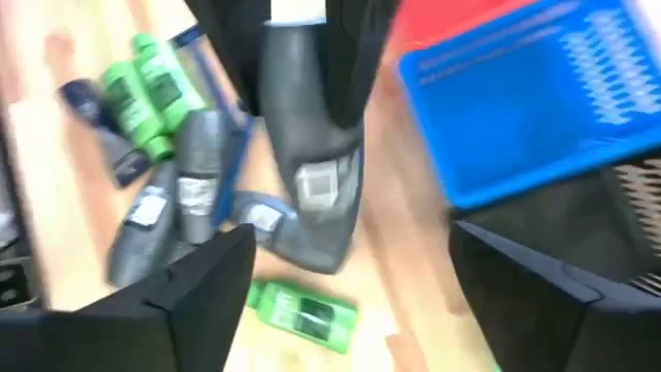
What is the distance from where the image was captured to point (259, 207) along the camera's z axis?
10.82 inches

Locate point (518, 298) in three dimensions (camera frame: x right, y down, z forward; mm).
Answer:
(43, 25, 75)

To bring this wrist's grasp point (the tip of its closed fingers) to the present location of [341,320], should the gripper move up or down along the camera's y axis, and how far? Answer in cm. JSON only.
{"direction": "down", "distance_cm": 8.6}

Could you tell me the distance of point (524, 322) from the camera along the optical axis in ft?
0.242

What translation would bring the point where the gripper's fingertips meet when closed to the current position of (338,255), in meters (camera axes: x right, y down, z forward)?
(-0.004, 0.033, 0.139)

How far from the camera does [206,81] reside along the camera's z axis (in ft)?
1.042

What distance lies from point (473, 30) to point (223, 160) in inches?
8.55

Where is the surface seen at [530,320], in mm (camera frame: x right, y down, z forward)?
(43, 29, 72)

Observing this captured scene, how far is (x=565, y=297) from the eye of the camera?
0.062 m

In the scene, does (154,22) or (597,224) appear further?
(154,22)

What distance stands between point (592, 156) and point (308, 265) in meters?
0.206

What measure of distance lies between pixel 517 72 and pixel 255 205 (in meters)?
0.241

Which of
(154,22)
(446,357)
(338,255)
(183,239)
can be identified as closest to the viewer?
(338,255)

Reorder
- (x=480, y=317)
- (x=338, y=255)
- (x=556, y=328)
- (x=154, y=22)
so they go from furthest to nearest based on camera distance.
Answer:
1. (x=154, y=22)
2. (x=338, y=255)
3. (x=480, y=317)
4. (x=556, y=328)

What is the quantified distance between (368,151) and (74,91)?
0.877 ft

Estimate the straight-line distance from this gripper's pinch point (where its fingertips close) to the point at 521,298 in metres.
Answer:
0.048

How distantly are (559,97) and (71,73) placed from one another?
460 millimetres

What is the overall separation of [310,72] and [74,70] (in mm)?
346

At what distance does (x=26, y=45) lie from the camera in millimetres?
357

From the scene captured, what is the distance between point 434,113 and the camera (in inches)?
11.21

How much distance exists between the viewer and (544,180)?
8.80 inches

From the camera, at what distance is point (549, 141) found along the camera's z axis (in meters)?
0.268

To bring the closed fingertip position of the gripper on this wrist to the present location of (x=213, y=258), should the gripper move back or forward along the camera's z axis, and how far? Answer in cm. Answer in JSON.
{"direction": "back", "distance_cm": 3.1}

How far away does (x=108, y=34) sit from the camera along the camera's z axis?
1.120 feet

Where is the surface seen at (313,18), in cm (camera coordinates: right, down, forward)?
(-0.6, -6.3, 12.6)

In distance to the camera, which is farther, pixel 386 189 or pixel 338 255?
pixel 386 189

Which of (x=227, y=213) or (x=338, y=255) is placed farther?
(x=227, y=213)
